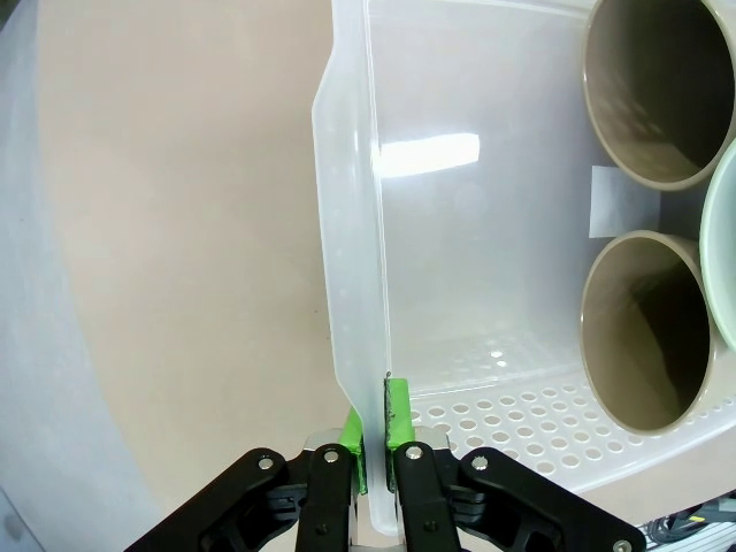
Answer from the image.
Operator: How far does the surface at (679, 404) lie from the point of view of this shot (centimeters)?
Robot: I'd say 13.1 centimeters.
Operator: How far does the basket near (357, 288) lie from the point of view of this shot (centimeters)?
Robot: I'd say 11.3 centimeters.
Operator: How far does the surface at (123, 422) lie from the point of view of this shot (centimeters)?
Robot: I'd say 30.0 centimeters.
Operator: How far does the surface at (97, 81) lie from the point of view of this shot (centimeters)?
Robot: I'd say 21.4 centimeters.
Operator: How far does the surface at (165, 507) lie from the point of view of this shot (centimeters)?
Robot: I'd say 33.1 centimeters.
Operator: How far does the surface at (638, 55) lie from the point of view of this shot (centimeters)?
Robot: I'd say 13.6 centimeters.
